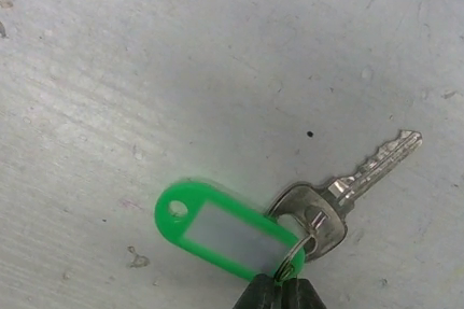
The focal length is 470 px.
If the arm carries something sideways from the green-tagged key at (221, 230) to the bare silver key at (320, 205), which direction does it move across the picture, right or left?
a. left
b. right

b.

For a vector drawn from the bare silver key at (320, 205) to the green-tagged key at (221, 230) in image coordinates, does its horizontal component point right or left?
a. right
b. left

b.

